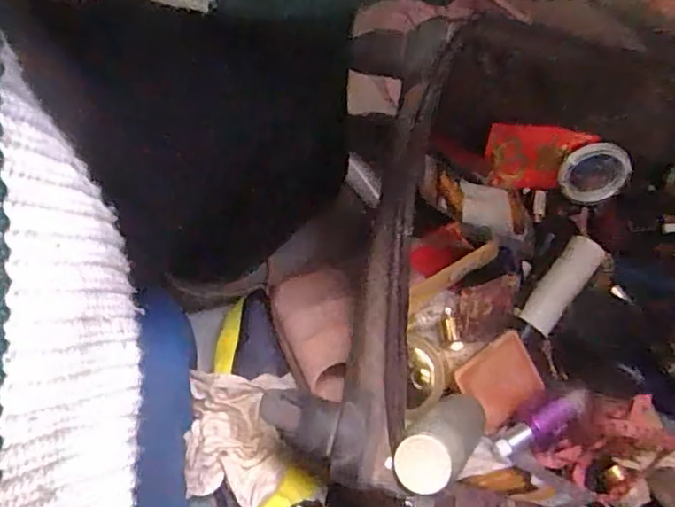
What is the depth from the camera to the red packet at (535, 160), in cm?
63.2
